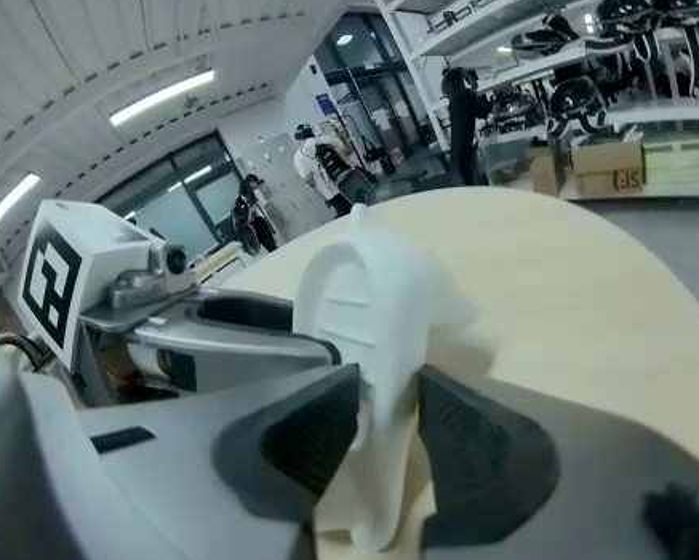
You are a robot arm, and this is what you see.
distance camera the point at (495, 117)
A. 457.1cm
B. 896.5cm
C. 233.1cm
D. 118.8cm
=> D.
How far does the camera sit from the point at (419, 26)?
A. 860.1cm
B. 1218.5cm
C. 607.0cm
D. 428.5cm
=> D.
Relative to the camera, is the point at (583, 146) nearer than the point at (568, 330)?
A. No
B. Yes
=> A.
